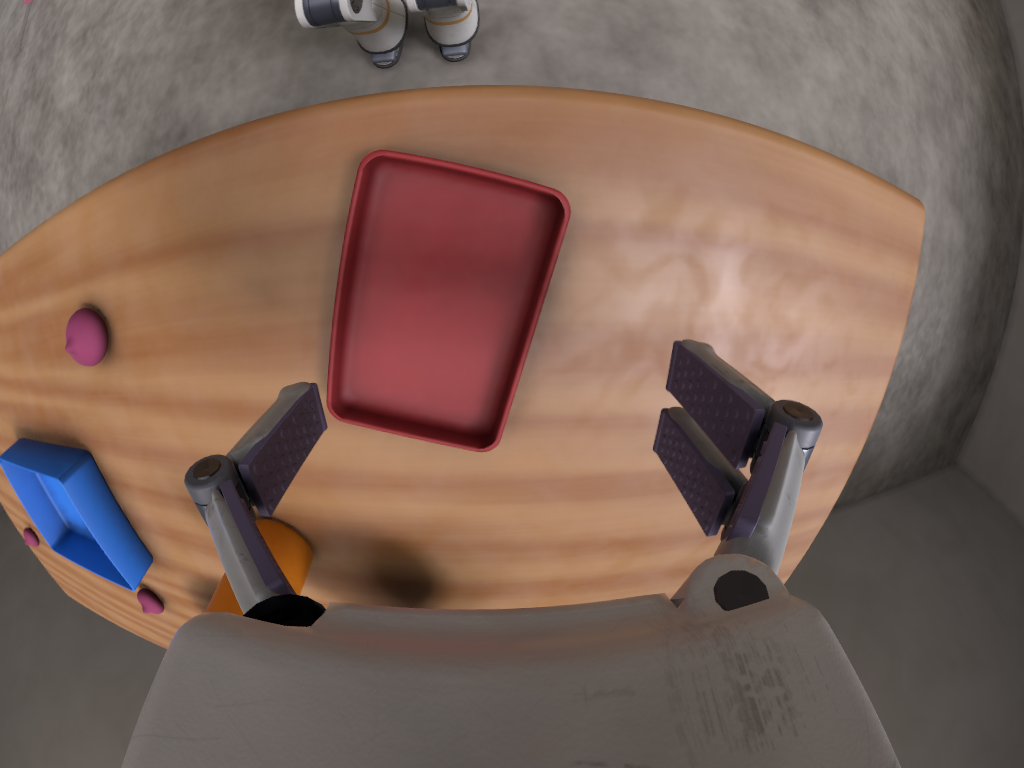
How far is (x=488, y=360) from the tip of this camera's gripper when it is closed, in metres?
0.063

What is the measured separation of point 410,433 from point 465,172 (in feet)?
0.407

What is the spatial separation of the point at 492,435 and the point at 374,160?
14.3 centimetres

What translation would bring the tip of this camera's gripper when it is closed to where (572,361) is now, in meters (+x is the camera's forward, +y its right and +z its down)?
(0.066, 0.037, -0.018)

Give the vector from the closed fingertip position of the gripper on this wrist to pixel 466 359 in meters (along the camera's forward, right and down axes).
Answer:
(0.059, -0.016, -0.018)

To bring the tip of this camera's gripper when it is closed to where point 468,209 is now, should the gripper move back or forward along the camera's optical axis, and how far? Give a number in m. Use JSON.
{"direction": "forward", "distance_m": 0.028}

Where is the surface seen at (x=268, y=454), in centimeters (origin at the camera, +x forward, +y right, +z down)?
(9.1, -6.6, 1.9)

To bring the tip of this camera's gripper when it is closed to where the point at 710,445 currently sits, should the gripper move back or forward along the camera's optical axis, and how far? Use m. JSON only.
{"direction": "back", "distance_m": 0.019}

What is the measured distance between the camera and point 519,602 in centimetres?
28.9

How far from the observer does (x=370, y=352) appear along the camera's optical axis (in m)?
0.185

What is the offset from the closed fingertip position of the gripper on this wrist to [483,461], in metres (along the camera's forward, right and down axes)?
(0.091, -0.010, 0.038)

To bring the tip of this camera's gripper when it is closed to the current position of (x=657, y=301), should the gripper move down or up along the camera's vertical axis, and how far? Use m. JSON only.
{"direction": "up", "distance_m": 0.048}

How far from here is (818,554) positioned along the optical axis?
1.293 meters

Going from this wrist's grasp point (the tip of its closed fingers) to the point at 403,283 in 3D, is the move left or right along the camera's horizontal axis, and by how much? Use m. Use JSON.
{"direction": "left", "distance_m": 0.043}

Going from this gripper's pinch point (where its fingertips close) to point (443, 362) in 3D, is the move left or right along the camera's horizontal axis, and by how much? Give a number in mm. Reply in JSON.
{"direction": "left", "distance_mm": 27}

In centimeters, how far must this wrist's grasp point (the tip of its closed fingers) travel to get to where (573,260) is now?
8.4

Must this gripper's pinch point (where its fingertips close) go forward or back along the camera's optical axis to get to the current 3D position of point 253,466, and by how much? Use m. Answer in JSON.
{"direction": "back", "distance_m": 0.047}

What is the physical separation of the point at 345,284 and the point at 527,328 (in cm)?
8.4

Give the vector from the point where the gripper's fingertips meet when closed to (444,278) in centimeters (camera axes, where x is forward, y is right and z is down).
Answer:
(4.1, -2.4, -5.4)

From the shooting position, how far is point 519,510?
9.45 inches
